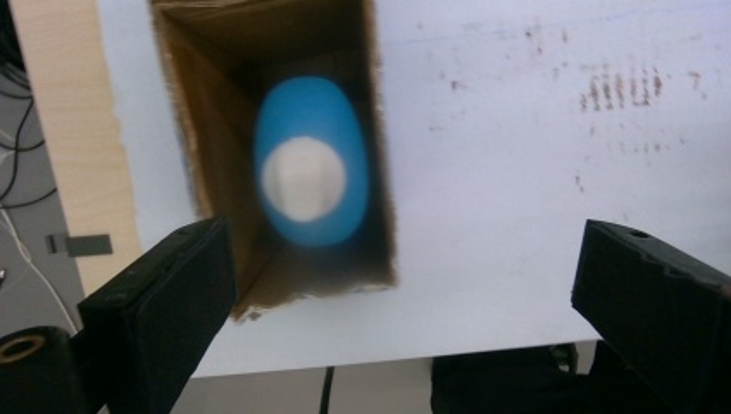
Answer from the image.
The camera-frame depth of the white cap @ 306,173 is 0.145 meters.
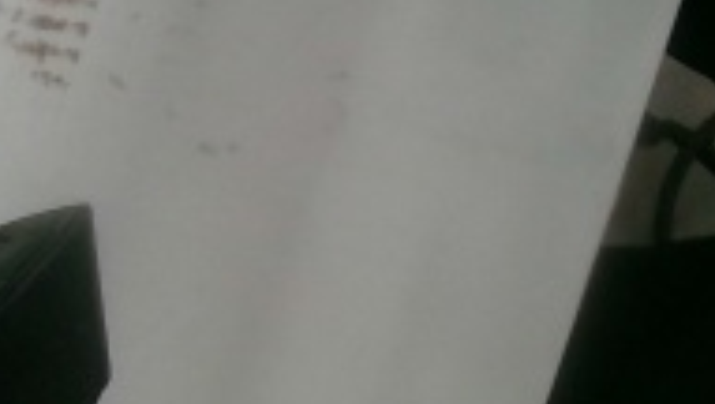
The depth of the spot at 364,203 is 0.329 meters.
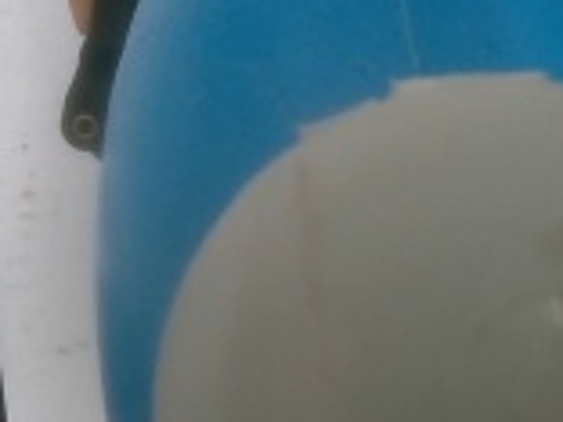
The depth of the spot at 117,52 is 0.142 meters.
